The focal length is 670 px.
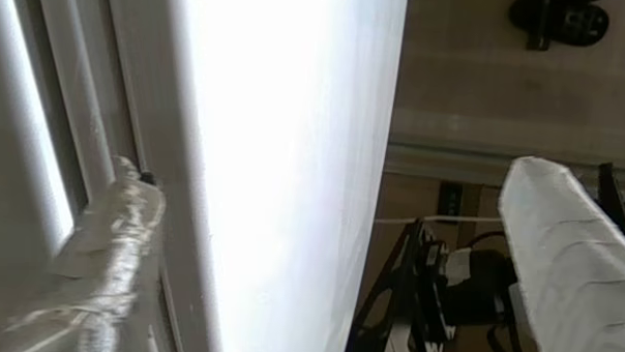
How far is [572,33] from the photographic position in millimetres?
1642

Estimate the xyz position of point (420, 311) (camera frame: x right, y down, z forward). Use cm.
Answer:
(11.8, 14.9, 74.5)

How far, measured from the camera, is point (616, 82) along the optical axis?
5.427 ft

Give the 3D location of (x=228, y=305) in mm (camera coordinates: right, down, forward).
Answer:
(-26, 40, 208)

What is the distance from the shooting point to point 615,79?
5.423 ft

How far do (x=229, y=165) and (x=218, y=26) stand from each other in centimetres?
4.0

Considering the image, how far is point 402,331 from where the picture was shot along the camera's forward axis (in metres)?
0.70

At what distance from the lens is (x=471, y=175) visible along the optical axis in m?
1.37

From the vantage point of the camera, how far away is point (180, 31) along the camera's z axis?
0.506ft

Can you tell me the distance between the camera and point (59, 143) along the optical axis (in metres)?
0.18

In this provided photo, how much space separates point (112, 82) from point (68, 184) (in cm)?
3.7

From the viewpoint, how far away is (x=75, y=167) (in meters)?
0.18

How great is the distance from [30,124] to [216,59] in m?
0.05

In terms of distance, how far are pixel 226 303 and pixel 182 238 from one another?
0.03m

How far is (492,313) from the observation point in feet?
2.43

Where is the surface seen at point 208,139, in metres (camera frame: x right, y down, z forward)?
(-0.027, -0.009, 0.174)
